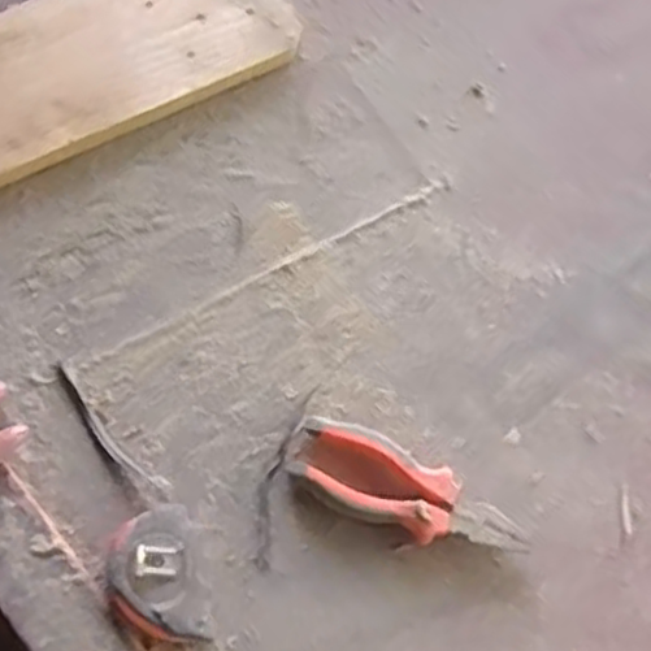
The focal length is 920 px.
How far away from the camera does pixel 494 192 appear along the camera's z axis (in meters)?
0.75

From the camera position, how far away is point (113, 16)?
720 mm

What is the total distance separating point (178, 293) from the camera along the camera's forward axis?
67.6 cm

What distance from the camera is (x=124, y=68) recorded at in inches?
27.98

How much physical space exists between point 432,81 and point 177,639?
1.567 feet

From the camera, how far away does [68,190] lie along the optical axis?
68.5cm

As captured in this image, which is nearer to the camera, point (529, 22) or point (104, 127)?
point (104, 127)

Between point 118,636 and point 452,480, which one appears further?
point 452,480

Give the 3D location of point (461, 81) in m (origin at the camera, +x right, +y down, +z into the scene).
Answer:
(0.113, -0.205, 0.779)

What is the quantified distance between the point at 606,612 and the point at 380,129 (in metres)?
0.39

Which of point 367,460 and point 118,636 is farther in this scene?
point 367,460

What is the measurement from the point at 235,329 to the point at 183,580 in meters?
0.18

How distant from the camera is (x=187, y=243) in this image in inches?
27.26

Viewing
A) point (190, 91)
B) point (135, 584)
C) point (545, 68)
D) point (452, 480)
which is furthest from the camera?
point (545, 68)

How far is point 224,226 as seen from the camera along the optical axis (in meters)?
0.70

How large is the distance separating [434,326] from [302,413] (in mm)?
121

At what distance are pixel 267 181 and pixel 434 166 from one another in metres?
0.14

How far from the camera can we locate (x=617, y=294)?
0.74 metres

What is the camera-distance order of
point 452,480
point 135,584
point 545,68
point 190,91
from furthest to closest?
point 545,68 > point 190,91 > point 452,480 > point 135,584

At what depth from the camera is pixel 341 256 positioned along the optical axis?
0.71 meters

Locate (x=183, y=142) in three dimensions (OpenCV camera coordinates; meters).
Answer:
(-0.113, -0.146, 0.721)

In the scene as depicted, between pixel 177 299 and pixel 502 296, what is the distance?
245mm

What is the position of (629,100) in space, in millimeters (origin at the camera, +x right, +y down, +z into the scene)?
(252, -189, 797)
